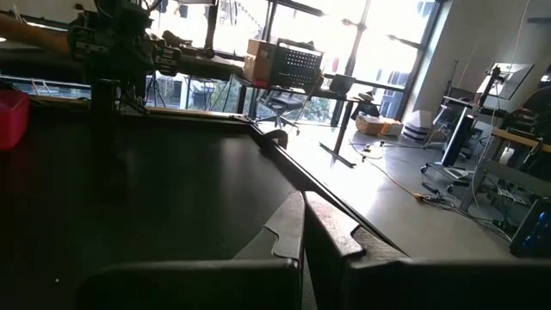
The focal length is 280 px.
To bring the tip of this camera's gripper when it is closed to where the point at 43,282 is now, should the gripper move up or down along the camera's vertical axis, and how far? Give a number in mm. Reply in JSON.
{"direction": "down", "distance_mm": 92}

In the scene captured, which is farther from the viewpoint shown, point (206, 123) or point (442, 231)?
point (442, 231)

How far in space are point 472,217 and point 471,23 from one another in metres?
3.620

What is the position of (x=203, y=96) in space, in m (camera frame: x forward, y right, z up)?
(3.195, -0.878, 0.677)

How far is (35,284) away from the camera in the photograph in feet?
0.785

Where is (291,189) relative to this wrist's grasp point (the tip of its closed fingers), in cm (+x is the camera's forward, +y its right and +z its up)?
(42.1, 1.0, -4.3)

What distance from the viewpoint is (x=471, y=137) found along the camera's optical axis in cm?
379.6

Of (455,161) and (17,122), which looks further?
(455,161)

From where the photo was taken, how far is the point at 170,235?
33.6cm

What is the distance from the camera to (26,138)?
0.486m

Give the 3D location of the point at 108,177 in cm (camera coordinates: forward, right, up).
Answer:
(42.4, -26.2, -3.3)

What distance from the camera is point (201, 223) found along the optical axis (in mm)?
371

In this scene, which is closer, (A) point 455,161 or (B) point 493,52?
(A) point 455,161

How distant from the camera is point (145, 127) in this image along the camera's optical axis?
67.6cm

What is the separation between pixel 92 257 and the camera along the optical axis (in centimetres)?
27.8

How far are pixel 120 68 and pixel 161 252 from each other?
0.352m

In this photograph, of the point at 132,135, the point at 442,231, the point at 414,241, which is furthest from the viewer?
the point at 442,231

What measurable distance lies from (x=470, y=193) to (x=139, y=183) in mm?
3180

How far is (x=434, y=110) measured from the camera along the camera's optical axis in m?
4.950

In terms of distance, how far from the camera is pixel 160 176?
0.462 m

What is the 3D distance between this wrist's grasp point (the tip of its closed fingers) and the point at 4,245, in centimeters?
32.8

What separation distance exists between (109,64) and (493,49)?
601.3 centimetres

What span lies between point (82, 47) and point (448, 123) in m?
5.273

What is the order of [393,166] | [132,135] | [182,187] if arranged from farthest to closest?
1. [393,166]
2. [132,135]
3. [182,187]

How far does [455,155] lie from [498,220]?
4.140ft

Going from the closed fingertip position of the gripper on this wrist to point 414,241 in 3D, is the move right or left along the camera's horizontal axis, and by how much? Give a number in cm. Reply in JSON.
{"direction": "right", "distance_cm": 97.4}

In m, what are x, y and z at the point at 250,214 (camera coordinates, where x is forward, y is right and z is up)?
(0.417, -0.045, -0.087)
